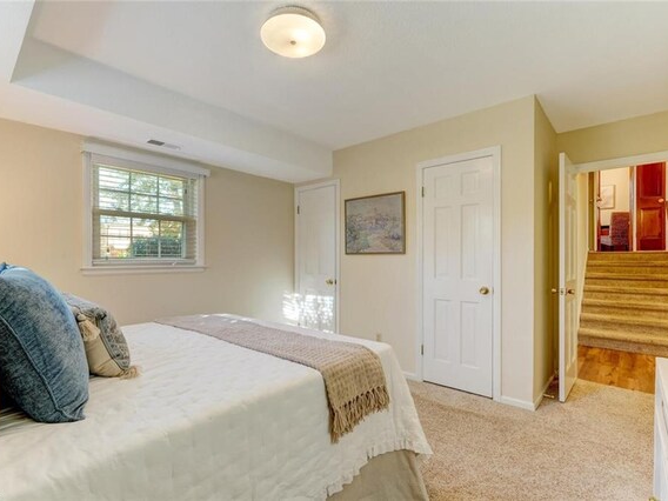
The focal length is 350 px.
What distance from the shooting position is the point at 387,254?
351cm

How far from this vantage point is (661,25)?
1.87 meters

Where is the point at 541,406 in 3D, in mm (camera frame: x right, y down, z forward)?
(1595, 1200, 2704)

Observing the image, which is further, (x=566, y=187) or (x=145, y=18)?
(x=566, y=187)

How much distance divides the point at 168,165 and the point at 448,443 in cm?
314

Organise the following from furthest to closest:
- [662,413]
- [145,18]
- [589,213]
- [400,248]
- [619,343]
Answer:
[589,213]
[619,343]
[400,248]
[145,18]
[662,413]

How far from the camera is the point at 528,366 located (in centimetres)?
266

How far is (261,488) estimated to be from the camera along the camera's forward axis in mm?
1093

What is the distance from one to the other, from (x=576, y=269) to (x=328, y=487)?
3.31 m

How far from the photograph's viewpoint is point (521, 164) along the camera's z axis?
2.71m

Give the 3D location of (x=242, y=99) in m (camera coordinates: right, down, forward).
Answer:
(-0.71, -1.17, 2.65)

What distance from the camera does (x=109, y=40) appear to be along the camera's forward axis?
190 centimetres

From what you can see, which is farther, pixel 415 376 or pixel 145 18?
pixel 415 376

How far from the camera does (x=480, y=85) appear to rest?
2493mm

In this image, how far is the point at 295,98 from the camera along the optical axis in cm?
265

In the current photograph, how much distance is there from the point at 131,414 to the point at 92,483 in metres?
0.23

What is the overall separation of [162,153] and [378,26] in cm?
219

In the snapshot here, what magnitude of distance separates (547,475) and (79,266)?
132 inches

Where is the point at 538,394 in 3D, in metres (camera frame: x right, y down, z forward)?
(1.58, 1.12, 2.73)

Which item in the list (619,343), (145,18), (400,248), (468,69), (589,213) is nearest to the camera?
(145,18)

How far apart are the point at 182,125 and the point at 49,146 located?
977 mm

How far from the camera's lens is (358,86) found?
2.48 m

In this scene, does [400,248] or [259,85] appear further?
[400,248]
